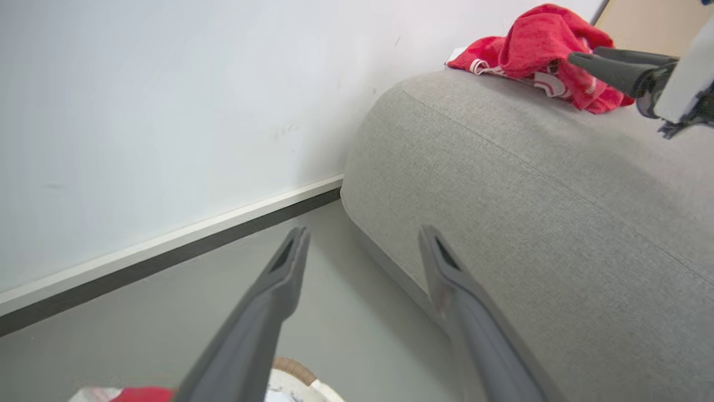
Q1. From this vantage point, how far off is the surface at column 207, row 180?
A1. About 42.0 centimeters.

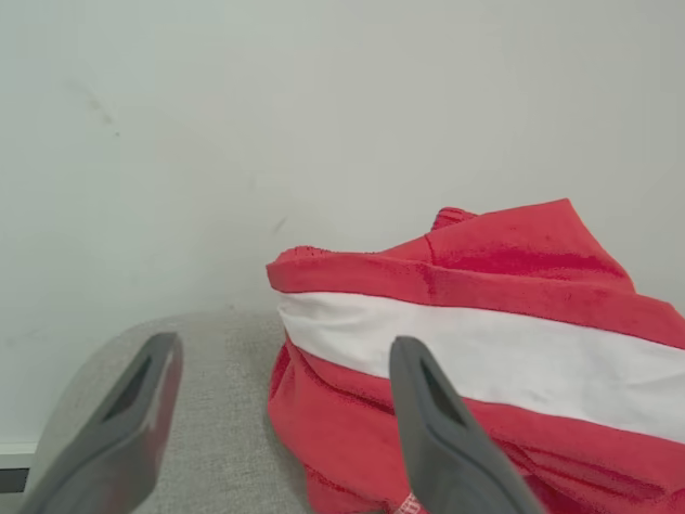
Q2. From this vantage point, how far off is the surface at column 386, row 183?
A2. About 49.4 centimeters.

